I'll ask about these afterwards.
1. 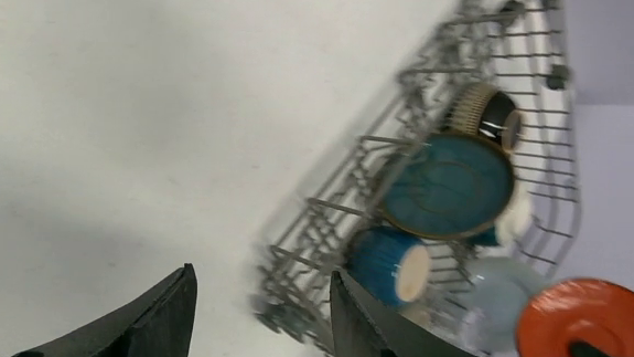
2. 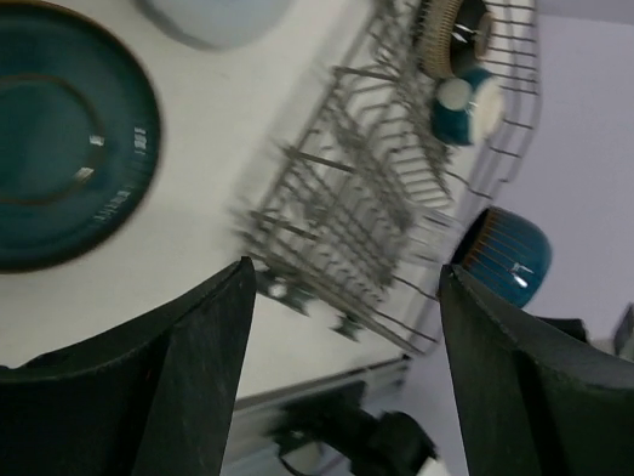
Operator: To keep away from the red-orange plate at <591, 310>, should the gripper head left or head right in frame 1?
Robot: Left.
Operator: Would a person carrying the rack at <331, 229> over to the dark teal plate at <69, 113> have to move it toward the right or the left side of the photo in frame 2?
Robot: Left.
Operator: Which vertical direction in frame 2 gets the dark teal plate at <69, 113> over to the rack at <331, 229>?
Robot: Down.
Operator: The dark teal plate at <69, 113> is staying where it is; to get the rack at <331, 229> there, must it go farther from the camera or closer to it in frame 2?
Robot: Closer.
